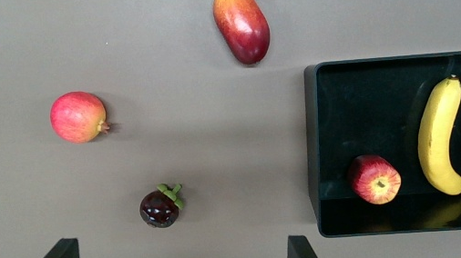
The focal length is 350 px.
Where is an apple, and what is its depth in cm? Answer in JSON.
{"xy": [375, 181], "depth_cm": 50.6}
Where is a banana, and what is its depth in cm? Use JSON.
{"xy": [443, 105], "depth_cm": 50.9}
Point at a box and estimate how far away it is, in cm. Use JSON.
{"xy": [365, 104], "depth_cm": 54.6}
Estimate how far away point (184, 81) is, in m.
0.548
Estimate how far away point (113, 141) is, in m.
0.571
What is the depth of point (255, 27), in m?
0.481
